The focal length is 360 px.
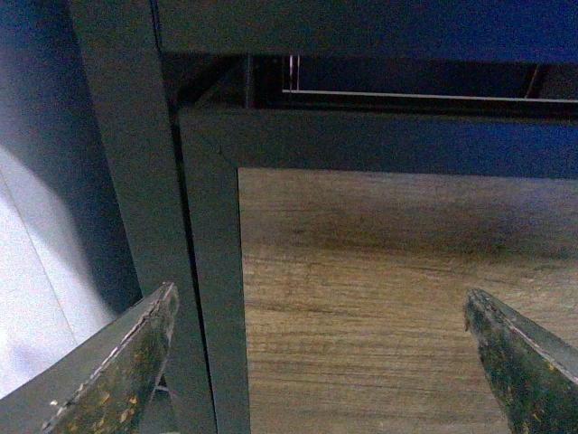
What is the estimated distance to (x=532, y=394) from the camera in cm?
7.6

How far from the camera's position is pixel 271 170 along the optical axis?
19.3 cm

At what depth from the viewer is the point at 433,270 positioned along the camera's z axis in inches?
9.09

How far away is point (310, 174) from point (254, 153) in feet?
0.11

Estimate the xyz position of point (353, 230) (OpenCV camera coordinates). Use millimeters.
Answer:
(39, 6, 215)

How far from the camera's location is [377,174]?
19.2 cm

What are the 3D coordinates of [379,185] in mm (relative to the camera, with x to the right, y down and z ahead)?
(50, -19, 196)

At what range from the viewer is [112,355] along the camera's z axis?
0.227 feet

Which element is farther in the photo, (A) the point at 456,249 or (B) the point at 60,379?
(A) the point at 456,249

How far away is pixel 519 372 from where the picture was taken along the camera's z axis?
0.08m

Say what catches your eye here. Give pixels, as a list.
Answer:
- wood-grain shelf board (379,307)
- dark frame rail (379,139)

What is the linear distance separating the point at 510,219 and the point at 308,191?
118 mm

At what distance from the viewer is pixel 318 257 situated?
9.04 inches

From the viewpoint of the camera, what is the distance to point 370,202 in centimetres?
20.3

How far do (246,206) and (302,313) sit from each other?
0.10 metres

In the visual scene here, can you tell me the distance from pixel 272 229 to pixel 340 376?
160 millimetres

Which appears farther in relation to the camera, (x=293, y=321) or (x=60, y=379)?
(x=293, y=321)

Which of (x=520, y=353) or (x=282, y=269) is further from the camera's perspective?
(x=282, y=269)
